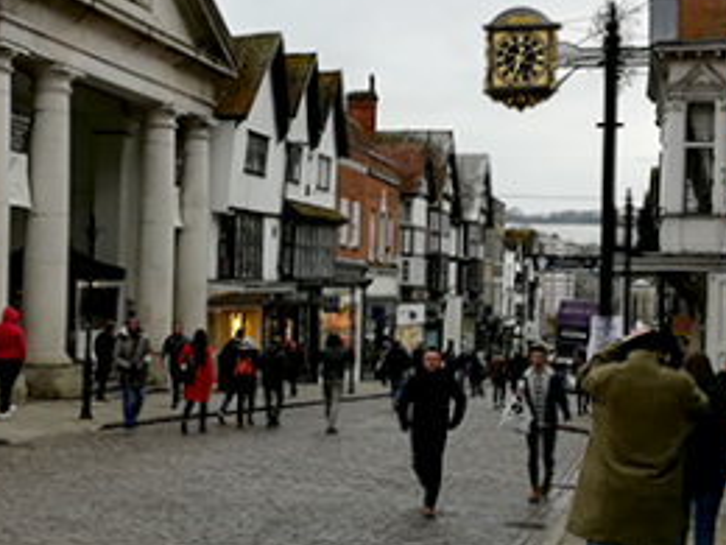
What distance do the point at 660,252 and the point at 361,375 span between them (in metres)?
26.0

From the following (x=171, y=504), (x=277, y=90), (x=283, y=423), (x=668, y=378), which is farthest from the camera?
(x=277, y=90)

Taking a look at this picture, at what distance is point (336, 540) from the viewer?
11.9 meters

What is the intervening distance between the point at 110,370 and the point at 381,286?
103 feet

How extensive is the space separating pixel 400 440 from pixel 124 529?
462 inches

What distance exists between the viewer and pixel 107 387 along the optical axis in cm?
3258

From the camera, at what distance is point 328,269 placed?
5077cm

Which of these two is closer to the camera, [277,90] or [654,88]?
[654,88]

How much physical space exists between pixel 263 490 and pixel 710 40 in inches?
739

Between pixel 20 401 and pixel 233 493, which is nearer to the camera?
pixel 233 493

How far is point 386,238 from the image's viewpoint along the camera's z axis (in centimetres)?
6261

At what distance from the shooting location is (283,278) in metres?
46.0

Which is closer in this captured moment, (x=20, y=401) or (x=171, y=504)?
(x=171, y=504)

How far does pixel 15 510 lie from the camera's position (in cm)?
1271

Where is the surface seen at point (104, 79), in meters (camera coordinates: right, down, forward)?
(-5.65, -4.21, 31.25)

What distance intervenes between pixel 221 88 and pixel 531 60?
24.7 metres

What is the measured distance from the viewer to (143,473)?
16396 mm

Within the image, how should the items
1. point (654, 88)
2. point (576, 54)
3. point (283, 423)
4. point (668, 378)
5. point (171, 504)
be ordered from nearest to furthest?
point (668, 378) < point (171, 504) < point (576, 54) < point (283, 423) < point (654, 88)

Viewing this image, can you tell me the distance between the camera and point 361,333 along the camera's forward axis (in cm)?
5664

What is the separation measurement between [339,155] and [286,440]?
31.6 metres

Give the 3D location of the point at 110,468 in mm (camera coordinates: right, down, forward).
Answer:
(-2994, 2315, 16951)

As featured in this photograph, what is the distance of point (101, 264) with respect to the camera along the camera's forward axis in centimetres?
3578

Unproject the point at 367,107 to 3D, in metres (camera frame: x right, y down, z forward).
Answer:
(0.18, -7.48, 65.11)
